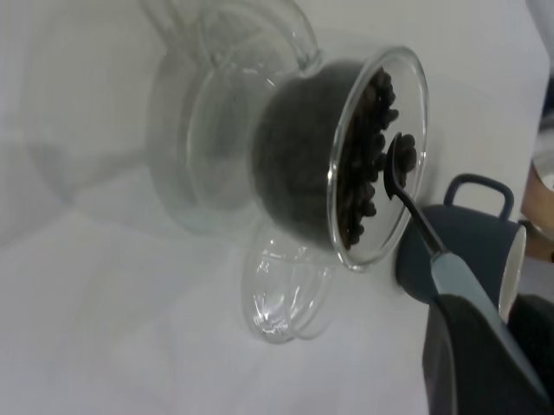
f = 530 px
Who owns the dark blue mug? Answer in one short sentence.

I can't tell from the photo who owns it.

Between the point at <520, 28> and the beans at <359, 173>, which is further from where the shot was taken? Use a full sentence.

Ranking the beans at <359, 173> and the point at <520, 28> by depth, the farther comes out as the point at <520, 28>.

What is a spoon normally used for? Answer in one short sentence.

It is used for scooping, stirring or eating food.

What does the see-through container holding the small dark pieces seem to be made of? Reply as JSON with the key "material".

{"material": "glass"}

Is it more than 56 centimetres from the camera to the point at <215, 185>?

No

